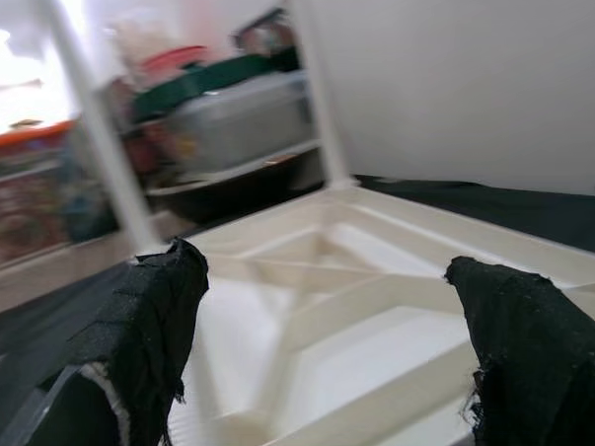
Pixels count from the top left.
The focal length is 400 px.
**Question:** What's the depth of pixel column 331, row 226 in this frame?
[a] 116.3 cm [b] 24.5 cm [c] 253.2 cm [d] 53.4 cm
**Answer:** [d]

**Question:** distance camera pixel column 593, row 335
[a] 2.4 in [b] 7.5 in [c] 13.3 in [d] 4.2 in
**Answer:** [a]

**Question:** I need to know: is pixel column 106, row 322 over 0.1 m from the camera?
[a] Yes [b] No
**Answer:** [b]

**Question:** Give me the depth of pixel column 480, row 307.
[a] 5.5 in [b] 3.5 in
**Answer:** [b]

